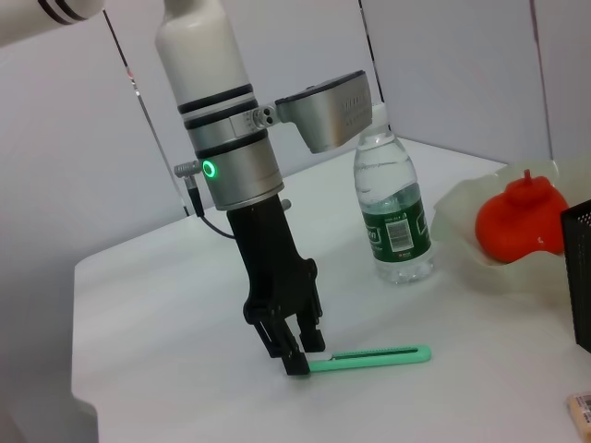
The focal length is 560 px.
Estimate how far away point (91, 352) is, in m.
0.623
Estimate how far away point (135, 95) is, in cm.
89.5
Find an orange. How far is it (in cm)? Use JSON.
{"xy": [519, 219], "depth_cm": 52.3}
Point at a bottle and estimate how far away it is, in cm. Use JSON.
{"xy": [392, 212], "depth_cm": 52.6}
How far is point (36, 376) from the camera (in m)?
0.959
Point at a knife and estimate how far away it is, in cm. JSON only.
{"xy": [369, 358], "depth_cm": 46.0}
